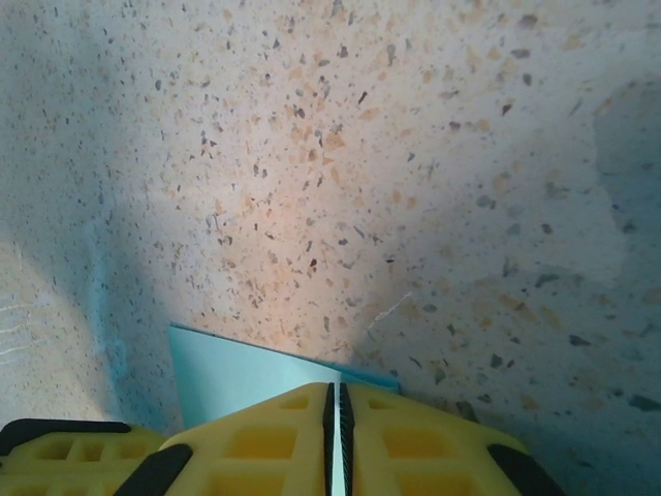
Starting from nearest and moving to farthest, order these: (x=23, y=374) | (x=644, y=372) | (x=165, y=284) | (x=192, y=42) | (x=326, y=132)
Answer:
(x=644, y=372)
(x=326, y=132)
(x=192, y=42)
(x=165, y=284)
(x=23, y=374)

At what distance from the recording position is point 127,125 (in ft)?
0.452

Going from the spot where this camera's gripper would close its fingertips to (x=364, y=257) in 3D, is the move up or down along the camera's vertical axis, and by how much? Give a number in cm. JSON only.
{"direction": "up", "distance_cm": 3.3}

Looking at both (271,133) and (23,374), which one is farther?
(23,374)

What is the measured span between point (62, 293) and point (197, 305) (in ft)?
0.421

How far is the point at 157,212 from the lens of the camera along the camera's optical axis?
0.135 m

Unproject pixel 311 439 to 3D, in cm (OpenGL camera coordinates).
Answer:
(-0.3, -3.0, -6.4)

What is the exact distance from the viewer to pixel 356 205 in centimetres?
8.4

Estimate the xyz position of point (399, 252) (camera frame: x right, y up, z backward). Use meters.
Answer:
(0.013, 0.000, -0.080)

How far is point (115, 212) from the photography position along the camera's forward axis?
0.155m

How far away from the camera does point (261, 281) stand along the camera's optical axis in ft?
0.354

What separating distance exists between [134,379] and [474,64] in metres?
0.174

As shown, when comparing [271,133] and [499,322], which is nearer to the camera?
[499,322]

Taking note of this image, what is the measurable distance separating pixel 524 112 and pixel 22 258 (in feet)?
0.947

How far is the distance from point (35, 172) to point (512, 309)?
0.764 feet

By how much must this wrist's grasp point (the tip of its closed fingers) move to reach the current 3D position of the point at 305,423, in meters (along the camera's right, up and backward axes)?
(-0.006, 0.005, 0.024)

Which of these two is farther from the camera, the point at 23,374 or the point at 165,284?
the point at 23,374

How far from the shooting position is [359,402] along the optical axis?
0.077m

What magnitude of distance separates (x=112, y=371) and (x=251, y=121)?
14.9 cm

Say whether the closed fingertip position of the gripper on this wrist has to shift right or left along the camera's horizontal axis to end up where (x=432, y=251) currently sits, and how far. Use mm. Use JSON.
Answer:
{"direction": "right", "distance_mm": 17}

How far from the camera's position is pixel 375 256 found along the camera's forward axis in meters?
0.084

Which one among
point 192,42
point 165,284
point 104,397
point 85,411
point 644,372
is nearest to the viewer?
point 644,372

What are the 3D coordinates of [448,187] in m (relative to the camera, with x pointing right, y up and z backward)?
(0.021, 0.011, -0.071)

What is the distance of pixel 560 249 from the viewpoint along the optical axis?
0.062m

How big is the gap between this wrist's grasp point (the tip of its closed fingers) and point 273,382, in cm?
2.7

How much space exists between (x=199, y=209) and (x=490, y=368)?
0.089m

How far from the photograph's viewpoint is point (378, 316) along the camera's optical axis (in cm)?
8.6
